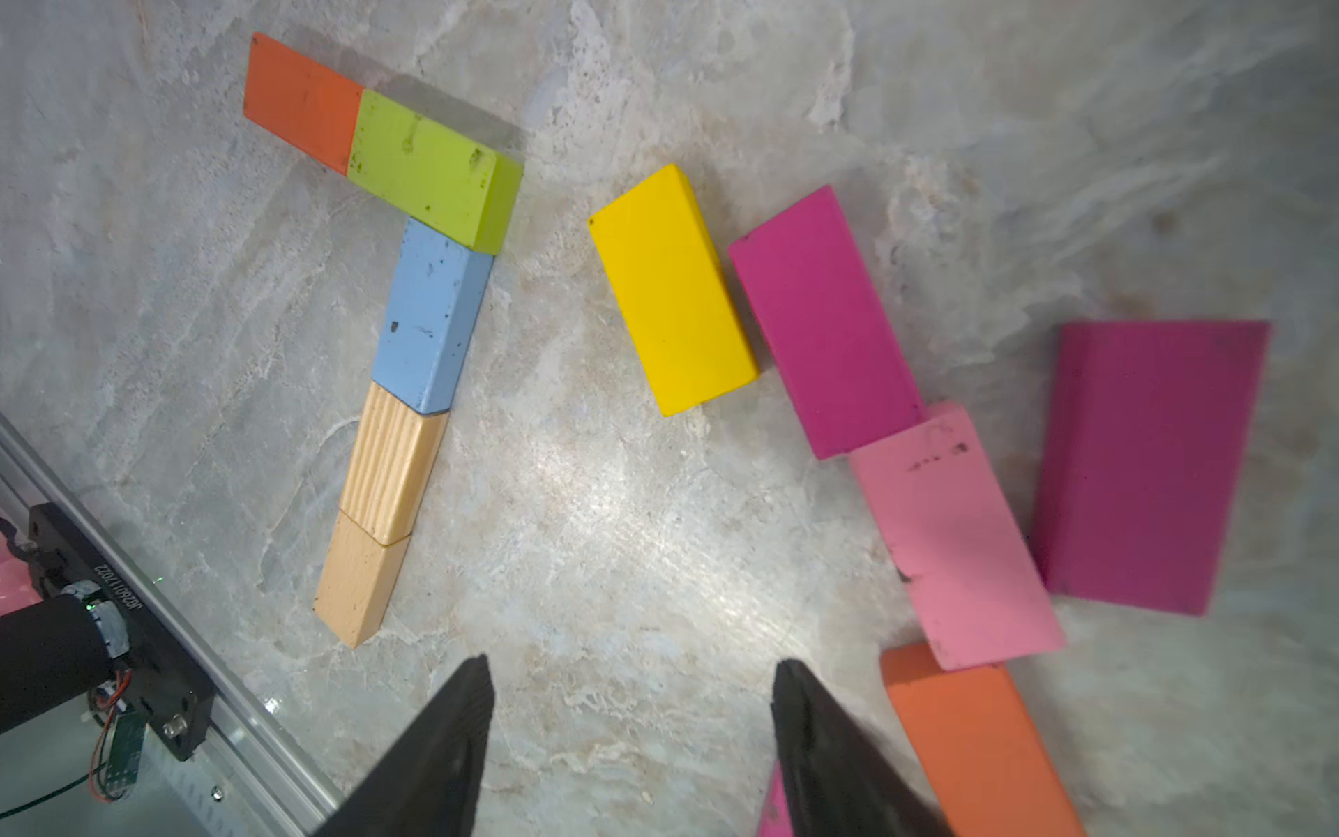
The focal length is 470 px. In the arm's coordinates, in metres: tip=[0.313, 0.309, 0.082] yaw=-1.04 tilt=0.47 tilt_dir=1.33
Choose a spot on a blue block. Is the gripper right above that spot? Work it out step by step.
Blue block: pixel (430, 316)
Going straight down, the gripper lands at: (713, 550)
Gap right in the image ≈ -0.102 m
Gap up in the image ≈ 0.074 m
Image right, in the arm's axes = (cos(yaw), sin(yaw)) = (cos(-1.04), sin(-1.04)) = (0.506, -0.862)
Image up, in the arm's axes = (-sin(yaw), cos(yaw)) = (0.862, 0.506)
Move = gap right × image right + gap up × image up = -0.102 × (0.506, -0.862) + 0.074 × (0.862, 0.506) = (0.012, 0.125) m
New position = tip + move = (0.313, 0.309) + (0.012, 0.125) = (0.325, 0.434) m
Length of the move = √(0.012² + 0.125²) = 0.126 m
Lined up (within 0.02 m)? 0.126 ≥ 0.02, so no
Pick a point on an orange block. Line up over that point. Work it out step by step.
Orange block: pixel (300, 100)
Going straight down, the gripper lands at: (713, 550)
Gap right in the image ≈ -0.155 m
Gap up in the image ≈ 0.149 m
Image right, in the arm's axes = (cos(yaw), sin(yaw)) = (cos(-1.04), sin(-1.04)) = (0.506, -0.862)
Image up, in the arm's axes = (-sin(yaw), cos(yaw)) = (0.862, 0.506)
Move = gap right × image right + gap up × image up = -0.155 × (0.506, -0.862) + 0.149 × (0.862, 0.506) = (0.050, 0.209) m
New position = tip + move = (0.313, 0.309) + (0.050, 0.209) = (0.363, 0.518) m
Length of the move = √(0.050² + 0.209²) = 0.215 m
Already lined up (within 0.02 m)? 0.215 ≥ 0.02, so no
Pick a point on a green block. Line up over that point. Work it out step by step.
Green block: pixel (435, 171)
Going straight down, the gripper lands at: (713, 550)
Gap right in the image ≈ -0.094 m
Gap up in the image ≈ 0.119 m
Image right, in the arm's axes = (cos(yaw), sin(yaw)) = (cos(-1.04), sin(-1.04)) = (0.506, -0.862)
Image up, in the arm's axes = (-sin(yaw), cos(yaw)) = (0.862, 0.506)
Move = gap right × image right + gap up × image up = -0.094 × (0.506, -0.862) + 0.119 × (0.862, 0.506) = (0.055, 0.141) m
New position = tip + move = (0.313, 0.309) + (0.055, 0.141) = (0.368, 0.450) m
Length of the move = √(0.055² + 0.141²) = 0.151 m
Already lined up (within 0.02 m)? 0.151 ≥ 0.02, so no
